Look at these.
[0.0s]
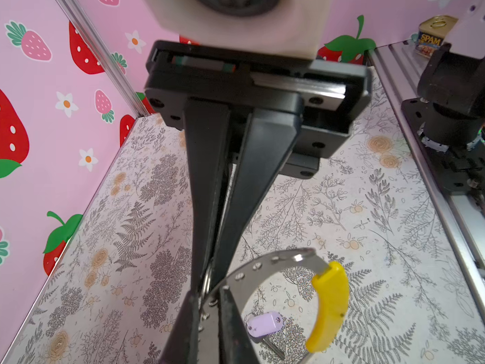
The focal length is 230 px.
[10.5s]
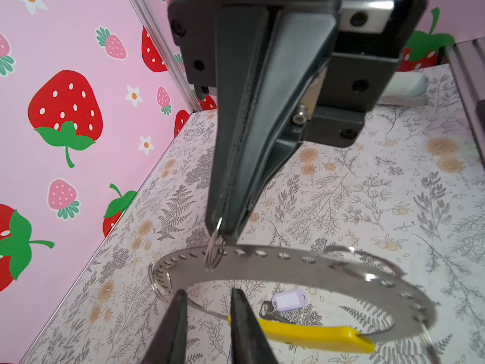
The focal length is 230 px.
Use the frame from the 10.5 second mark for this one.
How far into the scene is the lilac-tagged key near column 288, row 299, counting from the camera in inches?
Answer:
12.8
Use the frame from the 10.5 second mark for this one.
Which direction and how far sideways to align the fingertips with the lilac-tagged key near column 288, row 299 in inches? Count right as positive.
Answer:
4.5
